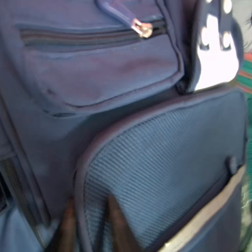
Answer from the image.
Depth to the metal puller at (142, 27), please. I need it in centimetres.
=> 11.7 cm
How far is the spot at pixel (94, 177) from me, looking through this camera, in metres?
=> 0.086 m
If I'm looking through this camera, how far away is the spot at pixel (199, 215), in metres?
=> 0.159 m
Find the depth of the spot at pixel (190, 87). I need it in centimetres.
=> 14.7 cm
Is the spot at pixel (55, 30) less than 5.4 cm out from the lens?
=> no
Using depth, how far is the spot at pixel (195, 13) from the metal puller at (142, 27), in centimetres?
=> 6.5 cm
